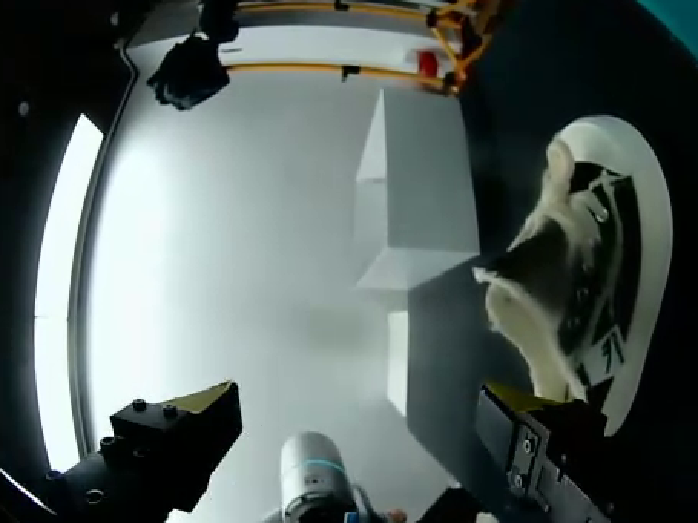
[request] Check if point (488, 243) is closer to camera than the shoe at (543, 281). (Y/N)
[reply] N.
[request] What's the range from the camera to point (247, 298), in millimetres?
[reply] 1639 mm.
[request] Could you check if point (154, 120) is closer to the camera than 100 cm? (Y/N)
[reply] N.
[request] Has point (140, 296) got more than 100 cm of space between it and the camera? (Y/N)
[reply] Y.
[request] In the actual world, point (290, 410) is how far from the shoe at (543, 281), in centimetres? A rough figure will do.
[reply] 161 cm.
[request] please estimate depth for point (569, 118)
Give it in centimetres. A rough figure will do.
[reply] 24 cm.
